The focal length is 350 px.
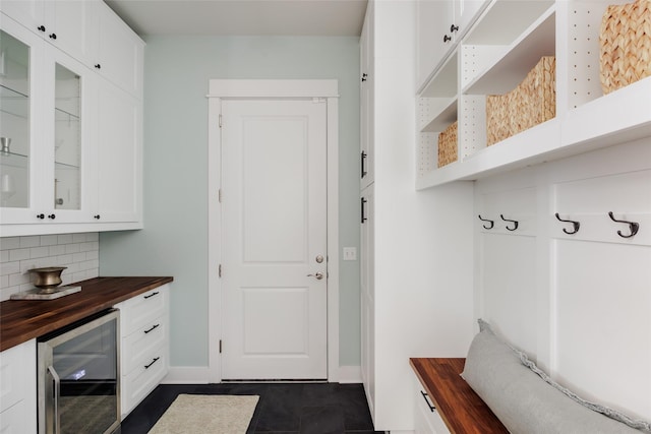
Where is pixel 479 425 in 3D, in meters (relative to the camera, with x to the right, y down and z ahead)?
(0.54, 0.73, 1.25)

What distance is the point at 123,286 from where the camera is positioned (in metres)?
2.42

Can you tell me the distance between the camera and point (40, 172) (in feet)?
5.86

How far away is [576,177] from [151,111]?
2.85 metres

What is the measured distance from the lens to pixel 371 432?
2154mm

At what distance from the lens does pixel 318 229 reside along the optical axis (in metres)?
2.80

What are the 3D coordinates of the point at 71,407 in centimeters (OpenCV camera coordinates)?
(-121, 90, 168)

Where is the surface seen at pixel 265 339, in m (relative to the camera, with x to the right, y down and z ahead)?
(-0.47, 0.97, 2.80)

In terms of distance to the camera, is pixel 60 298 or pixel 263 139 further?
pixel 263 139

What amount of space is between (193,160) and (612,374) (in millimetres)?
2750

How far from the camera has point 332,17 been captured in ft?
8.38

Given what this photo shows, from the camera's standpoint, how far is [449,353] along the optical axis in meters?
2.01

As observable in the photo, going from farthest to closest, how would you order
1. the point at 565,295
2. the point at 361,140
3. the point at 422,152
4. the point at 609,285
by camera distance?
1. the point at 361,140
2. the point at 422,152
3. the point at 565,295
4. the point at 609,285

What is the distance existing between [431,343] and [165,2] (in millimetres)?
2793

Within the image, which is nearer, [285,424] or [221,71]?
[285,424]

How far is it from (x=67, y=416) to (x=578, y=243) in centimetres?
226

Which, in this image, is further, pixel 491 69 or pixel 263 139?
pixel 263 139

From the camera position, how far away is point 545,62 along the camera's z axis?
3.21 ft

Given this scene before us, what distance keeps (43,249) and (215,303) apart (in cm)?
117

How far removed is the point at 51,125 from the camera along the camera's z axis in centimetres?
185

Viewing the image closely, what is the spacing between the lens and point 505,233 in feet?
5.43

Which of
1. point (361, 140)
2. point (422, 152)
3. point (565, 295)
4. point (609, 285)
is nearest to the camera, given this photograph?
point (609, 285)

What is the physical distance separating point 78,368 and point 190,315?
1054 millimetres
